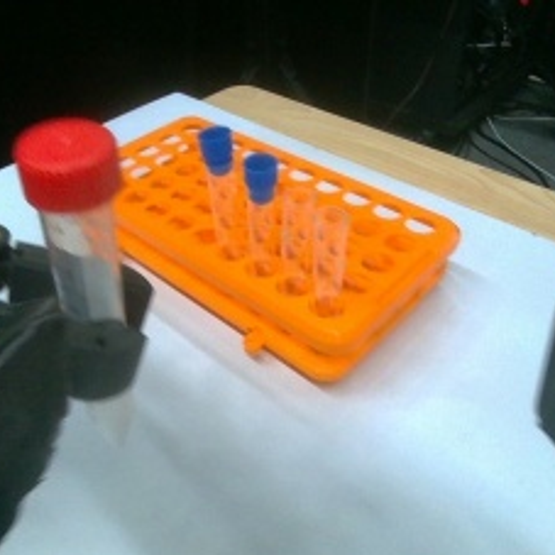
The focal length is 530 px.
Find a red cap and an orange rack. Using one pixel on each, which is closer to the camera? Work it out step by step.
Red cap: at (64, 150), depth ≈ 10.6 cm
Orange rack: at (402, 240), depth ≈ 30.6 cm
Depths: 10.6 < 30.6
Closer: red cap
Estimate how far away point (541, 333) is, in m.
0.307
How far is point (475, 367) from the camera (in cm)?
29.2
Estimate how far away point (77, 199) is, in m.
0.107
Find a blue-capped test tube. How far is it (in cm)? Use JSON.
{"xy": [216, 138], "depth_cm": 24.8}
